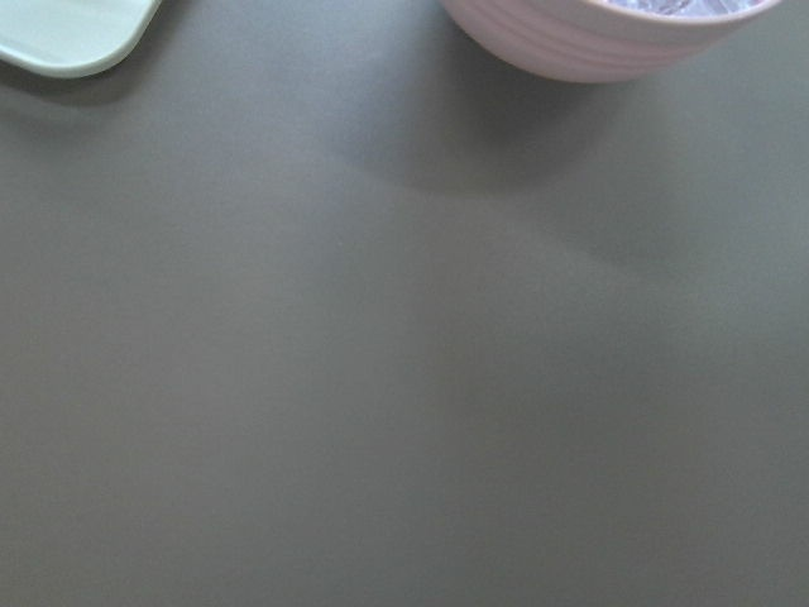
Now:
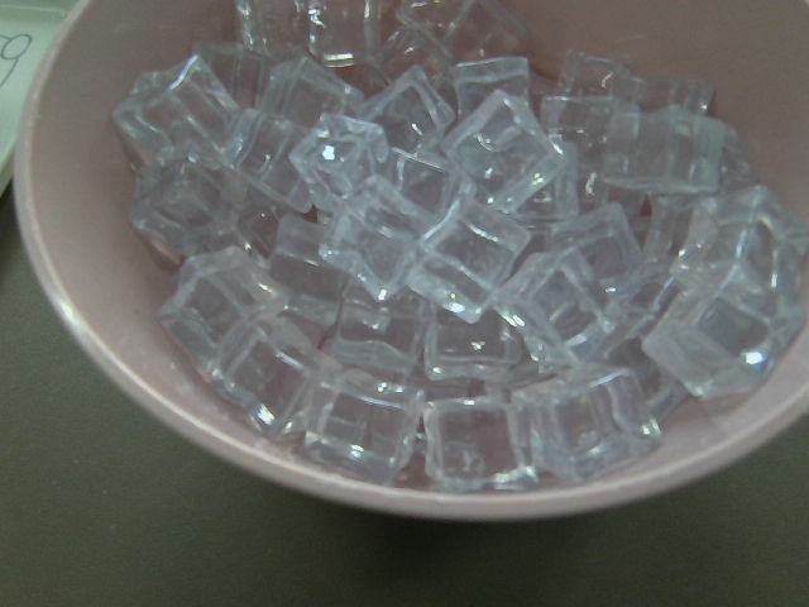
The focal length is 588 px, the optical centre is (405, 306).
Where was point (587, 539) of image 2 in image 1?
[600, 143]
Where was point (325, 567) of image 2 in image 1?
[456, 111]
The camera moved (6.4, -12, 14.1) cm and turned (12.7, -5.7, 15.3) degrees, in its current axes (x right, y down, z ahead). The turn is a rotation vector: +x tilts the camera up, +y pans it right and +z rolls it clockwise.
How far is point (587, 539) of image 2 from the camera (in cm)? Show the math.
In image 1: (600, 143)
Lens distortion: small
Corrected for the turn = (600, 143) rotated by (-12.7, 5.7, -15.3) degrees = (623, 220)
Parallax in y = 220 - 539 = -319 px
Pixels from centre = 220 - 306 = -86 px
Depth = (focal length * move down - pixels from centre * move ahead) / parallax = (588 * (-12) - (-86) * 14.1) / (-319) = (-7056 - (-1212.6)) / (-319) = -5843.4 / (-319) = 18.3 cm
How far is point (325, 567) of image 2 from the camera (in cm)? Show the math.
In image 1: (456, 111)
Lens distortion: small
Corrected for the turn = (456, 111) rotated by (-12.7, 5.7, -15.3) degrees = (477, 232)
Parallax in y = 232 - 567 = -335 px
Pixels from centre = 232 - 306 = -74 px
Depth = (focal length * move down - pixels from centre * move ahead) / parallax = (588 * (-12) - (-74) * 14.1) / (-335) = (-7056 - (-1043.4)) / (-335) = -6012.6 / (-335) = 17.9 cm
